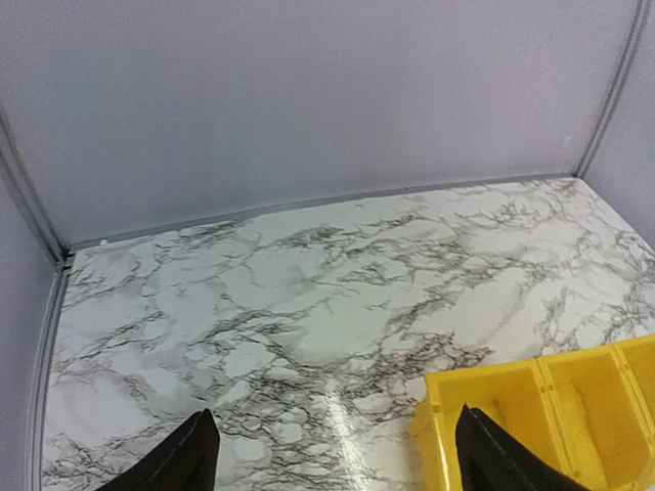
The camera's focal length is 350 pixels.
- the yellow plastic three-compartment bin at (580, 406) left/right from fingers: 0.30 m to the right
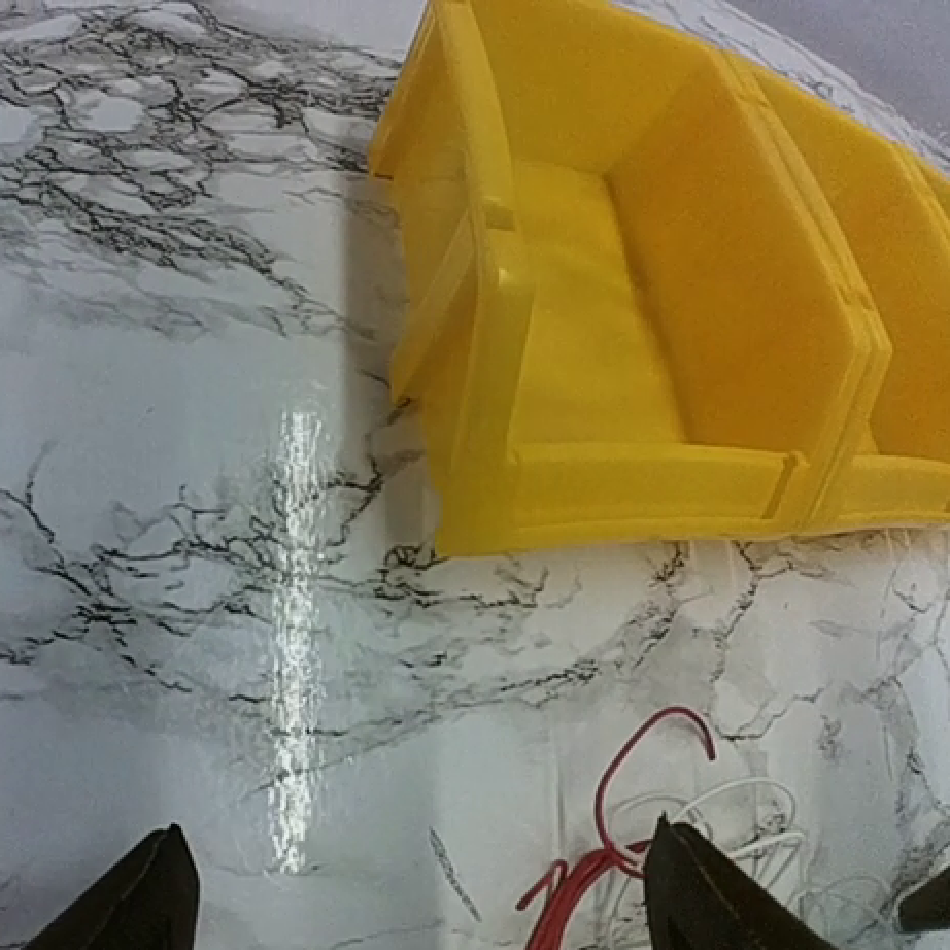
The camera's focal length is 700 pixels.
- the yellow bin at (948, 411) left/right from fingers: 0.22 m to the right
